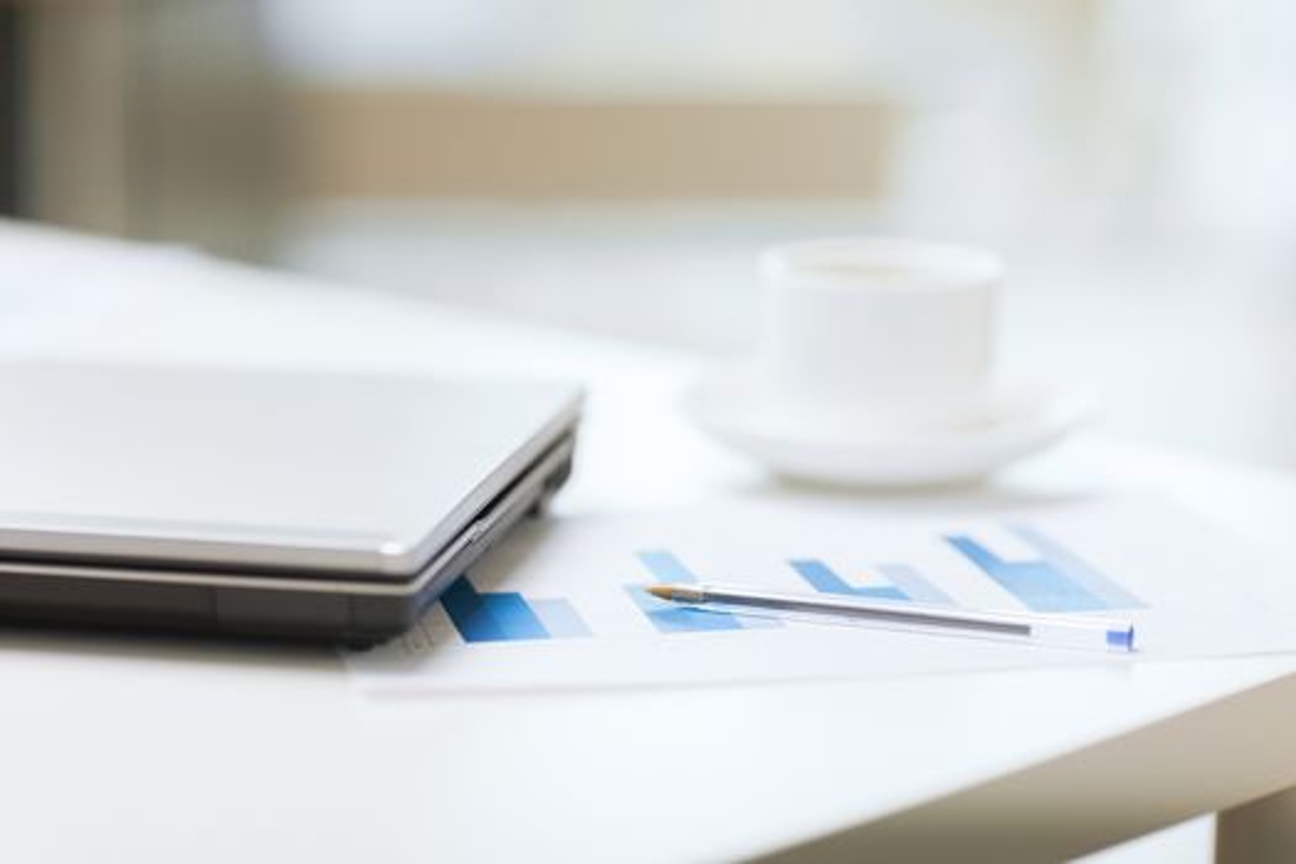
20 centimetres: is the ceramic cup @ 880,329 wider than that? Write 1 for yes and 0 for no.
0
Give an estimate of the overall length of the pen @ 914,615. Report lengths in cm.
13.8 centimetres
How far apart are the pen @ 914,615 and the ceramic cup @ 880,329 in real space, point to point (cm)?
21.7 centimetres
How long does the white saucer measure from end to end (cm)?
13.9 centimetres
